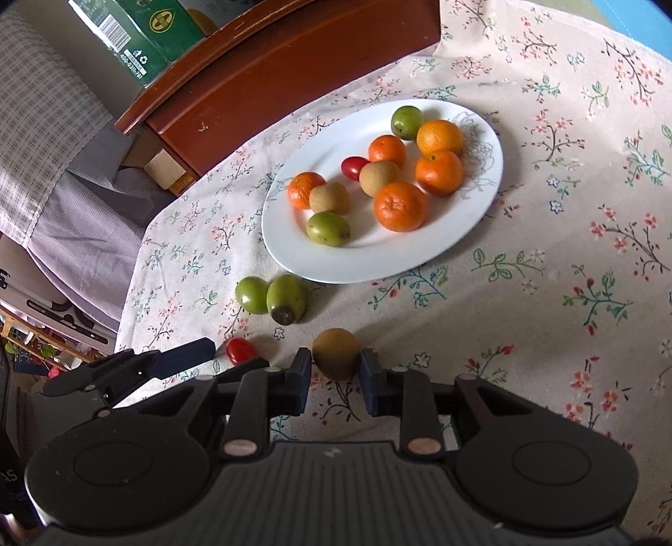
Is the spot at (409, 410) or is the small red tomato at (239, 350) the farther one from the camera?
The small red tomato at (239, 350).
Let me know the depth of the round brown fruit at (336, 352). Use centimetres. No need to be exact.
About 14 cm.
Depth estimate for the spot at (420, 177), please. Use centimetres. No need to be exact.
About 19 cm.
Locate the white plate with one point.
(285, 248)
